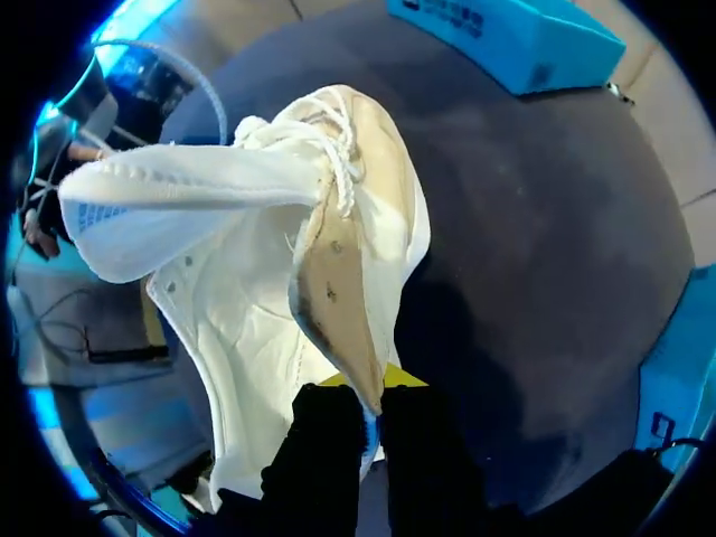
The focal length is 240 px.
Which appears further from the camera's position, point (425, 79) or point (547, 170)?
point (425, 79)

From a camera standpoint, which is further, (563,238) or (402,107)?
(402,107)

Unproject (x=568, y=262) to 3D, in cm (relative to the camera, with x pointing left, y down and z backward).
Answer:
(-19.9, -1.3, -18.0)

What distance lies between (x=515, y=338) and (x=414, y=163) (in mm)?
198

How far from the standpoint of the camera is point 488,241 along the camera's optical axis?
0.199m

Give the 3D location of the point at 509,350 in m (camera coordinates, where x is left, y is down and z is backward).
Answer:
(-0.127, 0.071, -0.187)

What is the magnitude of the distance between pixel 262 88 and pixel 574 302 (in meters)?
0.549

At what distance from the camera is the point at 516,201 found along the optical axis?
0.196 meters

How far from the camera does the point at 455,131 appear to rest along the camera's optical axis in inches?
8.37

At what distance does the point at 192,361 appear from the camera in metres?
0.255

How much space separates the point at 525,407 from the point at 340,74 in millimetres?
483

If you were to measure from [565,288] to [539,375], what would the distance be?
91 mm

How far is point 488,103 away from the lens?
0.679 feet

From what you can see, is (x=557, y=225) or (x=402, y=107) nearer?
(x=557, y=225)

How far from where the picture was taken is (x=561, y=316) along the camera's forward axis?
0.178 metres

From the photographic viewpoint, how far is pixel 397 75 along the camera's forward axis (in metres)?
0.233

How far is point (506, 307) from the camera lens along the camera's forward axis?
191 mm

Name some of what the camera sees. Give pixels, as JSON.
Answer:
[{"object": "tongue", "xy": [189, 185]}, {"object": "shoe", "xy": [279, 280]}]
